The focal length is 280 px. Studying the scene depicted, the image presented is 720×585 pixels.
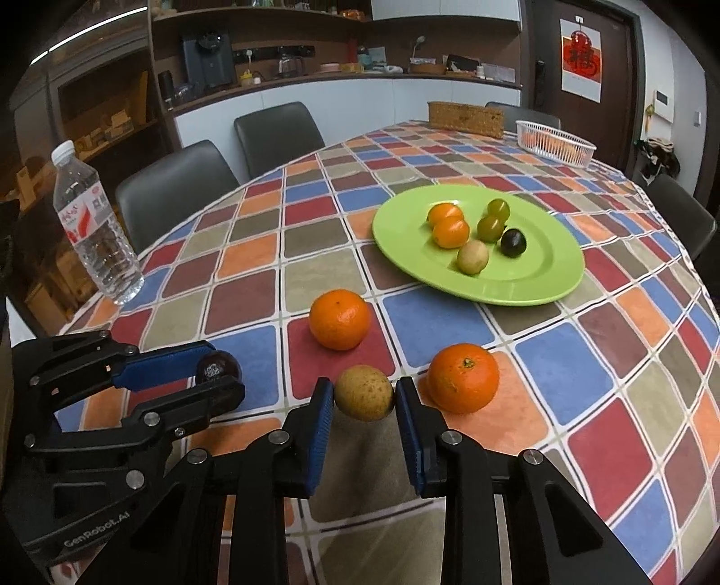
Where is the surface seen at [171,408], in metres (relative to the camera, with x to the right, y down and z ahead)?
(-0.075, 0.039, 0.084)

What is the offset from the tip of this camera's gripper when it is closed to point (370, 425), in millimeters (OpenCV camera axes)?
(2, 28, 16)

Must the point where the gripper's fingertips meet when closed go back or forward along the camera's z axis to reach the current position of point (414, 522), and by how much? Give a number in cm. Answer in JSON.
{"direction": "back", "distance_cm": 2.4}

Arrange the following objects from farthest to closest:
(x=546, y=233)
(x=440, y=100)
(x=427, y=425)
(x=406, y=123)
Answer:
(x=440, y=100) > (x=406, y=123) > (x=546, y=233) > (x=427, y=425)

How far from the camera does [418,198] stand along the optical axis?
301mm

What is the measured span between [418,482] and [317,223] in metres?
0.295

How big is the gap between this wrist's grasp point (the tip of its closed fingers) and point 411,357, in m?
0.054

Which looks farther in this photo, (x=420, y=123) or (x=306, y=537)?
(x=420, y=123)

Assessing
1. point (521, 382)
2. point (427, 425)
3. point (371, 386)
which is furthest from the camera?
point (521, 382)

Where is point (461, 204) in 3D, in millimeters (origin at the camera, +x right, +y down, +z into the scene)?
(117, -126, 301)

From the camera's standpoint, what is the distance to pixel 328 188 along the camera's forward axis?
39.2 cm

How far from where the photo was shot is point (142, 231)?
559mm

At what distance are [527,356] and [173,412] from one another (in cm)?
20.2

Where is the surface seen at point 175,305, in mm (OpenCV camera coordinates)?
(-190, -5, 234)

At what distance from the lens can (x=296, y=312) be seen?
21.2 centimetres

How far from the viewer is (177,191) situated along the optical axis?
2.014 feet

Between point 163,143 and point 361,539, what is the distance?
1206 millimetres

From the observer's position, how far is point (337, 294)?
173 mm

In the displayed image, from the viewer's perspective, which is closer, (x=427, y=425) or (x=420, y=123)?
(x=427, y=425)

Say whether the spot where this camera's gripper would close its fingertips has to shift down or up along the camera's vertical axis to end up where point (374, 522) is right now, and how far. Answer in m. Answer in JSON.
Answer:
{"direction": "down", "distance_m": 0.068}

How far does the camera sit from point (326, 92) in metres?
1.060

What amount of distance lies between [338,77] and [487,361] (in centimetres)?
157.2

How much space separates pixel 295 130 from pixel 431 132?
565 millimetres

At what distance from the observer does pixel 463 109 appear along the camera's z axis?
65.9cm

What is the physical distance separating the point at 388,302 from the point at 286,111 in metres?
1.093

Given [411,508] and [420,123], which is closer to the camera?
[411,508]

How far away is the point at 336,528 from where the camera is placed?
10.5 centimetres
